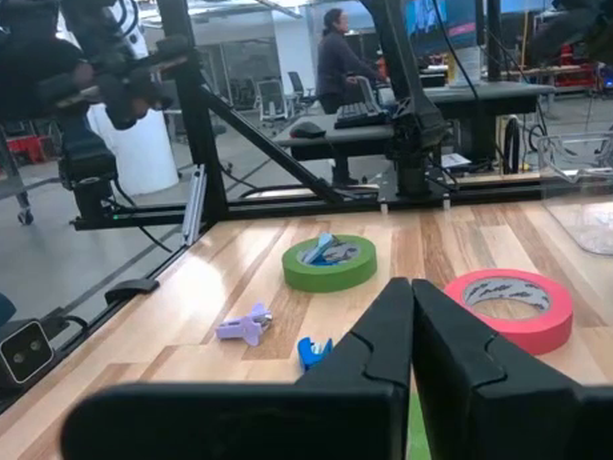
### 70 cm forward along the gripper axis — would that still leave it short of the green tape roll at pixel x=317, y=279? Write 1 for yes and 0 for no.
0

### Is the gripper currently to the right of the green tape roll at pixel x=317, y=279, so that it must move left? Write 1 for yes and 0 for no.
1

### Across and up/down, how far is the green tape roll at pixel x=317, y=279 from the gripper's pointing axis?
7.3 cm to the left; 18.5 cm down

